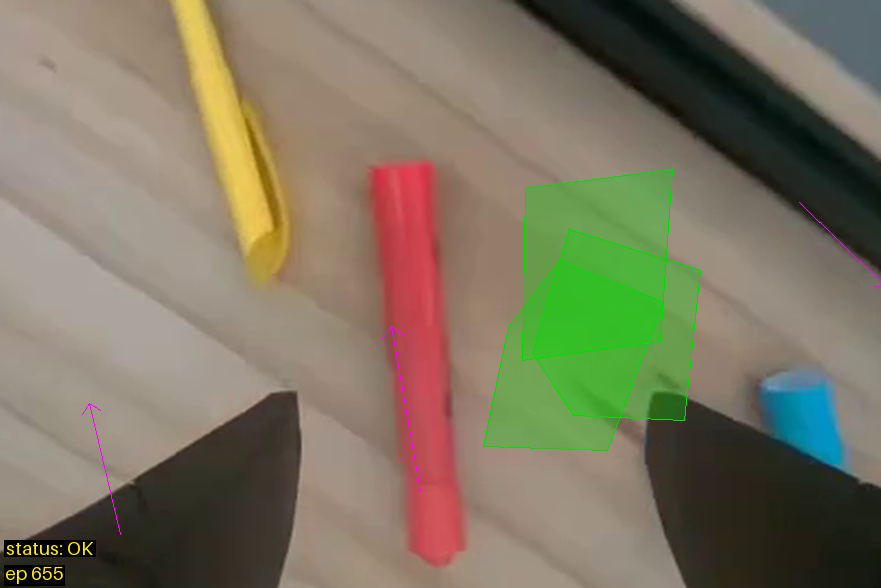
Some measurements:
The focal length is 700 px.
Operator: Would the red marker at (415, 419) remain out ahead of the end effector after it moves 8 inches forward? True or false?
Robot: False.
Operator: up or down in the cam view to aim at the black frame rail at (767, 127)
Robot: Up.
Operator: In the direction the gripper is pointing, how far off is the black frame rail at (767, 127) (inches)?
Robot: 4.1 inches.
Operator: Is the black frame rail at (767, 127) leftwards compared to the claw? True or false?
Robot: False.
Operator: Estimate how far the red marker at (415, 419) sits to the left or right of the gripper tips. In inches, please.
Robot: Left: 0.4 inches.
